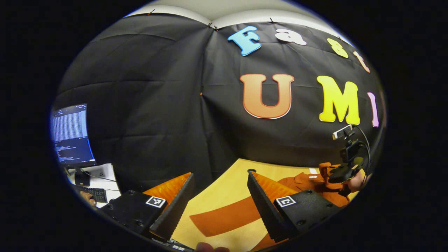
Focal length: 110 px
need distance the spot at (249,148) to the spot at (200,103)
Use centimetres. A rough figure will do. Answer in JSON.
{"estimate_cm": 44}
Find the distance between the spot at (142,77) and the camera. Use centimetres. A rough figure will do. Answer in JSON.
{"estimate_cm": 43}
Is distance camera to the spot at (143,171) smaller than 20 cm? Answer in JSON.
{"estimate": false}
